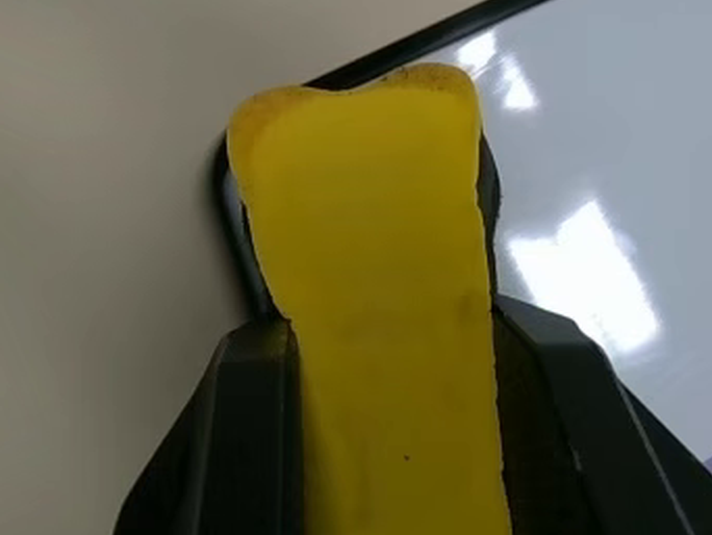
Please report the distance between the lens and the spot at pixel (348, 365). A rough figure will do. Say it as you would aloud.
Nine centimetres
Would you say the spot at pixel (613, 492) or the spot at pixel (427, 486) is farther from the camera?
The spot at pixel (427, 486)
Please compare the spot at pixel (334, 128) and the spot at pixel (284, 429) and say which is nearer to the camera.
The spot at pixel (284, 429)
